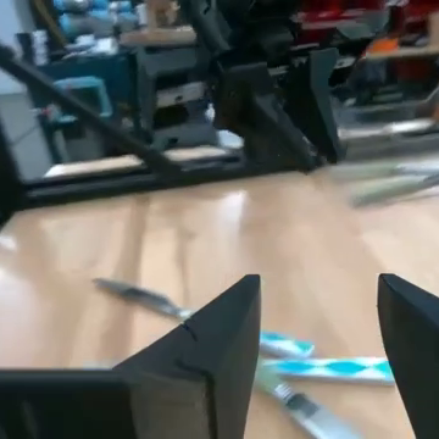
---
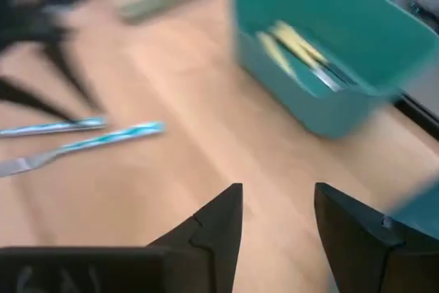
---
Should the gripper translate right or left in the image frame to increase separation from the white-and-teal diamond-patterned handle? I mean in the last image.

right

